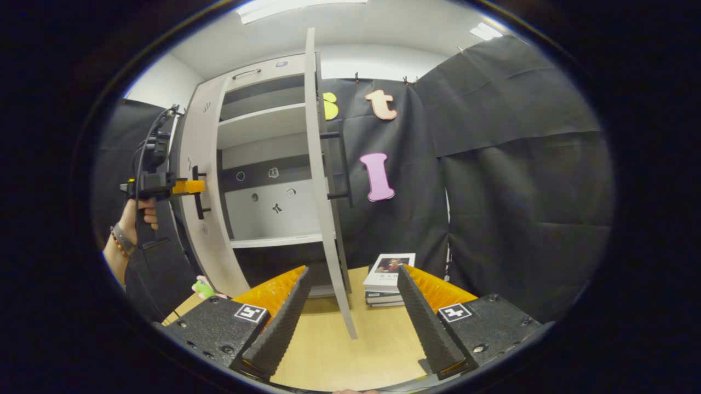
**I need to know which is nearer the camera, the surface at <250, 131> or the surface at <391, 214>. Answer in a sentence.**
Between the surface at <391, 214> and the surface at <250, 131>, the nearer to the camera turns out to be the surface at <250, 131>.

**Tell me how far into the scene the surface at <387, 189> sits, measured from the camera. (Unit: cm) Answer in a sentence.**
The estimated depth of the surface at <387, 189> from the camera is 100.6 cm.

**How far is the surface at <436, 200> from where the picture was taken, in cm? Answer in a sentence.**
The surface at <436, 200> has a depth from the camera of 104.4 cm.

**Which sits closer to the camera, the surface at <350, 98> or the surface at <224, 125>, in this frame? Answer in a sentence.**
Between the surface at <350, 98> and the surface at <224, 125>, the one more in the foreground is the surface at <224, 125>.

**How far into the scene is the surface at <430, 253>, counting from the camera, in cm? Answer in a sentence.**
The surface at <430, 253> has a depth from the camera of 110.5 cm.

